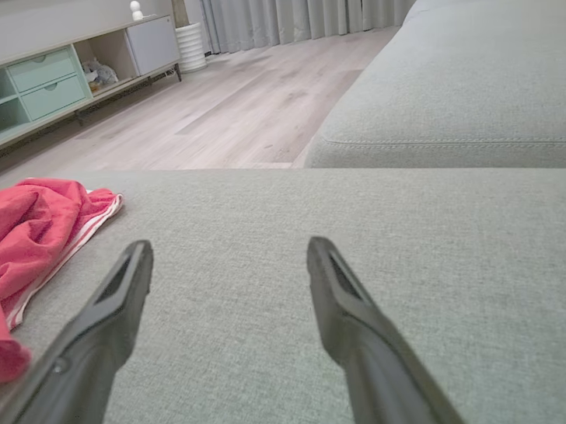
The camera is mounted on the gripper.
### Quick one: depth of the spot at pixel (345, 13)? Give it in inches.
approximately 130.9 inches

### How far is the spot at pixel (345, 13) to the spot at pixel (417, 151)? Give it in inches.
approximately 127.4 inches

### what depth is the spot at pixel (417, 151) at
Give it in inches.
approximately 20.5 inches

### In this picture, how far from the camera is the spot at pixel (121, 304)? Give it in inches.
approximately 3.1 inches

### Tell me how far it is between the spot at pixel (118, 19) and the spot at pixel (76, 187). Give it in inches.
approximately 115.9 inches

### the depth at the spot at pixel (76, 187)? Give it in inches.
approximately 14.0 inches

